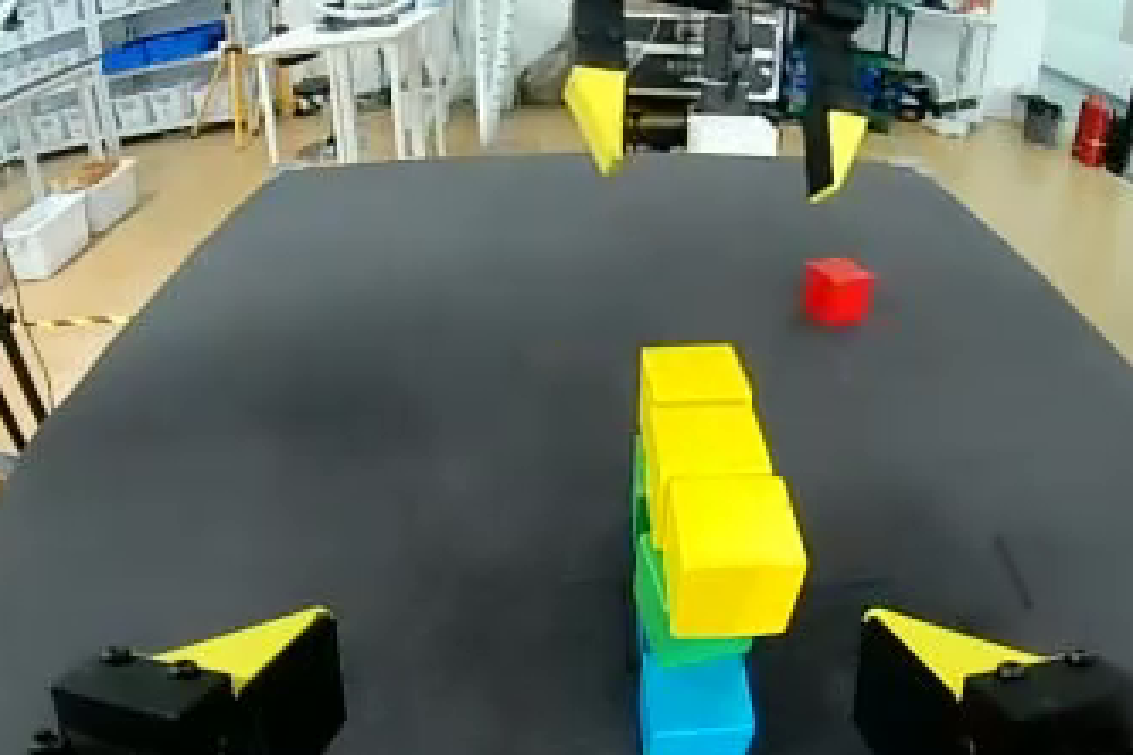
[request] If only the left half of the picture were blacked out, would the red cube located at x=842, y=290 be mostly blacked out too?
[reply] no
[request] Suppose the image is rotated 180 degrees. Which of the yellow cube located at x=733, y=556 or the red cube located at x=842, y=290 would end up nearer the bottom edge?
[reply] the red cube
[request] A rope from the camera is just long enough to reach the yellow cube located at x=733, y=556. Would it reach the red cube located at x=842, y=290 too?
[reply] no
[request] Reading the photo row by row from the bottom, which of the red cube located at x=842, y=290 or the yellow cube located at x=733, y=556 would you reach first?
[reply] the yellow cube
